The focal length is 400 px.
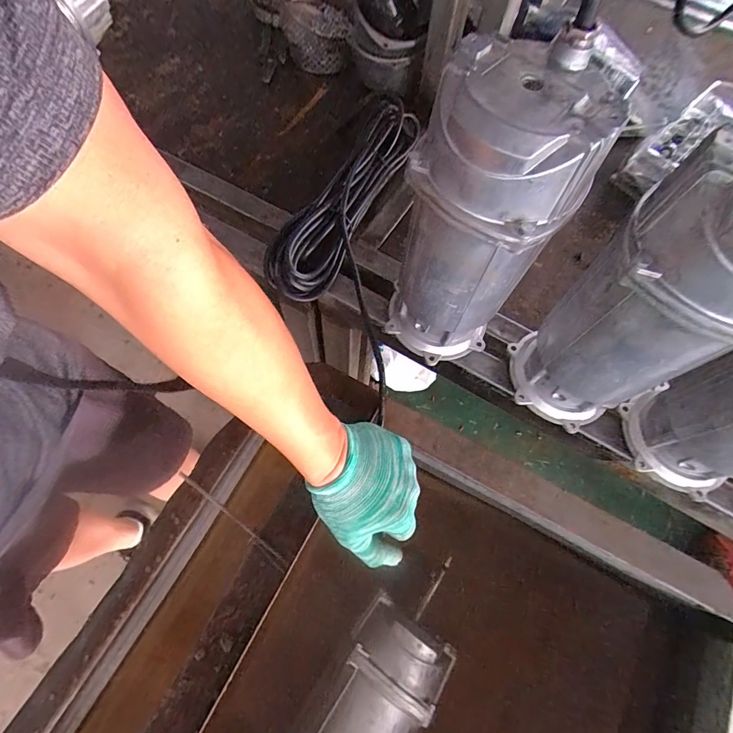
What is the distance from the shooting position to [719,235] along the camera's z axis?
0.778ft

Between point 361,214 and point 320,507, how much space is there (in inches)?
16.58

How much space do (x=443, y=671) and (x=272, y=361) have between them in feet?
1.473

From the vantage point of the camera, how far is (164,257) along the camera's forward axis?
190mm

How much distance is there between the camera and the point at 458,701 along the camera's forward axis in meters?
0.556

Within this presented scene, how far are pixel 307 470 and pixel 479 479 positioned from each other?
21.4 centimetres

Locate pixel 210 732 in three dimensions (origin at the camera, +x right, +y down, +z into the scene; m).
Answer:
(-0.197, 0.462, 0.502)

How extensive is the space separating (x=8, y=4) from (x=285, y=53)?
29.73 inches

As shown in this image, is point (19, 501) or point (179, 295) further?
point (19, 501)

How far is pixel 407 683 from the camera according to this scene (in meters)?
0.448

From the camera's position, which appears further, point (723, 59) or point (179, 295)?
point (723, 59)

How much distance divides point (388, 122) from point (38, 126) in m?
0.566

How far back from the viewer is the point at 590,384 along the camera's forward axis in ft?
1.270

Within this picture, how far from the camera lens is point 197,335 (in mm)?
218

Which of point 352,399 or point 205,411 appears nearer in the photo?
point 352,399

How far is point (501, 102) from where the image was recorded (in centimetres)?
24.6

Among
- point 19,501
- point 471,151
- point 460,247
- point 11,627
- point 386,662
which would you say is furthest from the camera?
point 11,627

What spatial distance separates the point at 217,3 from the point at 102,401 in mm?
887

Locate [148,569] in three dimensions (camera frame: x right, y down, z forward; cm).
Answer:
(-22.0, 20.4, 40.0)

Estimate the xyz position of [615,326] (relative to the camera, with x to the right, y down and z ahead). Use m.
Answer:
(0.204, -0.033, 0.325)

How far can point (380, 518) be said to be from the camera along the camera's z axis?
14.06 inches

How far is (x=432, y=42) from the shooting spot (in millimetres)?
685

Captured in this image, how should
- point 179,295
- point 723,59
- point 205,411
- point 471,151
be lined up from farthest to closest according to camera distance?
point 205,411
point 723,59
point 471,151
point 179,295
